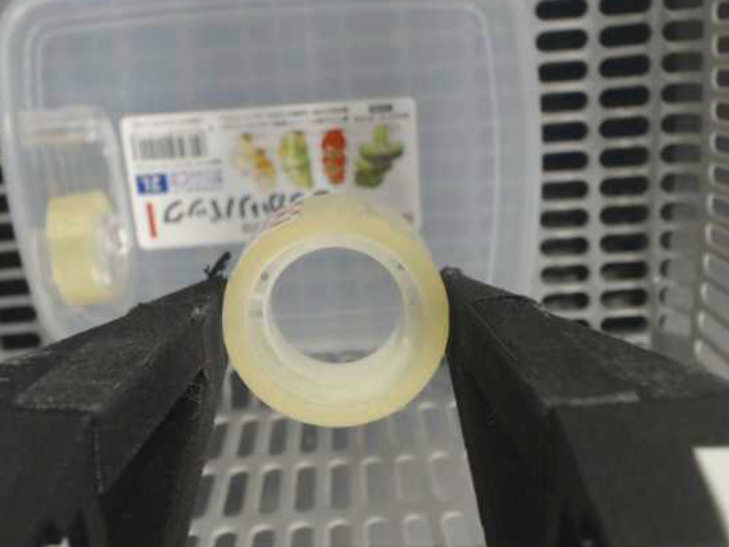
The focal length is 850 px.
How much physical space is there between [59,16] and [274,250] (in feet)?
0.703

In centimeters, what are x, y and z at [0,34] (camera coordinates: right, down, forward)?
(-13.7, -9.0, 31.6)

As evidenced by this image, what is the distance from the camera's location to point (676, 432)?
91 mm

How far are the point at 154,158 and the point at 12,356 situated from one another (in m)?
0.160

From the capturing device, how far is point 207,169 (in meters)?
0.336

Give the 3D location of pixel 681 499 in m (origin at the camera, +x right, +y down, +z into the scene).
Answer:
(0.033, 0.024, 0.090)

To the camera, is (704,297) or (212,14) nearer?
(212,14)

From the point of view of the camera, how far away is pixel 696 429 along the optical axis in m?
0.091

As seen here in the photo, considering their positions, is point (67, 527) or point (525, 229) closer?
point (67, 527)

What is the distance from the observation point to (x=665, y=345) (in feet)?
1.461

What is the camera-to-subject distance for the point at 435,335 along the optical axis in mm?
156

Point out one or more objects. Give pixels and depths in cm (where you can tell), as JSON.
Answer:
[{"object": "clear box", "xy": [262, 102]}, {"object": "cellophane tape", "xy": [335, 329], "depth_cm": 35.6}]

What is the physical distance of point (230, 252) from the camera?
0.346 meters

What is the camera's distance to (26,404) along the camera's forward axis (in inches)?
3.77

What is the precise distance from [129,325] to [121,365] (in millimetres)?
18

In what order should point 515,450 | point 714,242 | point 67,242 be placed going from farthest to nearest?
point 714,242, point 67,242, point 515,450

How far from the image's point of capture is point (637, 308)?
43.8 centimetres

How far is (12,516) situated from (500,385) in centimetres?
6.5
